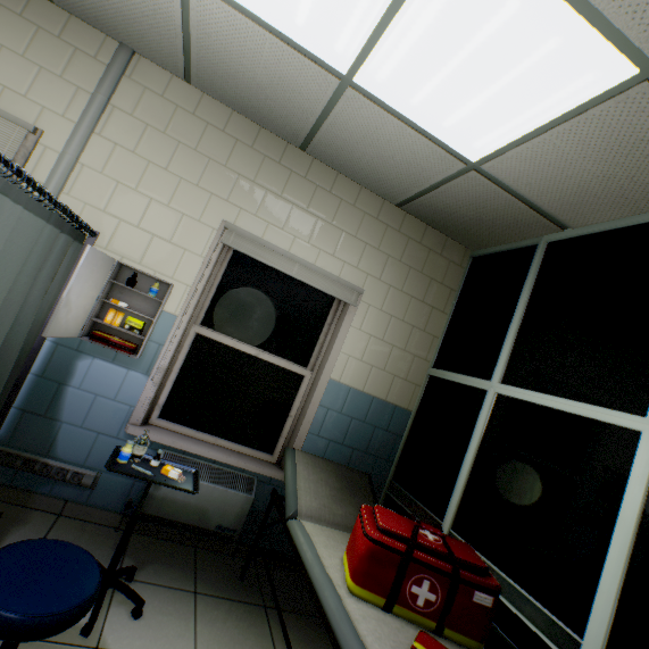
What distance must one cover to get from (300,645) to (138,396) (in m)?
1.98

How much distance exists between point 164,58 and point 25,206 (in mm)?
1885

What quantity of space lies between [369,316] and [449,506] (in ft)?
5.23

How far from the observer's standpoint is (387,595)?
5.80 feet

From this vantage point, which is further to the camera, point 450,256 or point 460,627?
point 450,256

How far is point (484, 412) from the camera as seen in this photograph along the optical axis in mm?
2774

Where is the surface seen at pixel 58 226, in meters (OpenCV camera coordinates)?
(-1.31, -0.48, 1.72)

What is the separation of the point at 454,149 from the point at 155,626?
11.0 feet

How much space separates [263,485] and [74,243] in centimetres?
228

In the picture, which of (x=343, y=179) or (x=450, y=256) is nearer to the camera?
(x=343, y=179)

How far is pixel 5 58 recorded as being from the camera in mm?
2338

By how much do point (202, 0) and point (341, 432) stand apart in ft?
10.4

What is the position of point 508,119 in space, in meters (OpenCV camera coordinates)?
(1.00, -1.12, 1.98)

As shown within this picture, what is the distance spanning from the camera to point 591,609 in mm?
1801

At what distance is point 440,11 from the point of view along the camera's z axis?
5.12 ft

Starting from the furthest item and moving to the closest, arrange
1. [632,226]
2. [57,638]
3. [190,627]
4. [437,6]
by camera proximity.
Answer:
[632,226] → [190,627] → [57,638] → [437,6]

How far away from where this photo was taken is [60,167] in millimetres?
2433

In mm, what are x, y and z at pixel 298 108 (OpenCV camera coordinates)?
(-189, -1542, 2527)

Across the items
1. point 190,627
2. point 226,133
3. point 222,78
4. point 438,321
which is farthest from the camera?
point 438,321

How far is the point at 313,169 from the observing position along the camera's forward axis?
10.2 feet

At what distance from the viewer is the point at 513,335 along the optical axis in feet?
9.25

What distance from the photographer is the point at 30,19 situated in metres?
2.38

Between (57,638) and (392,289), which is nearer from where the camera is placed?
(57,638)
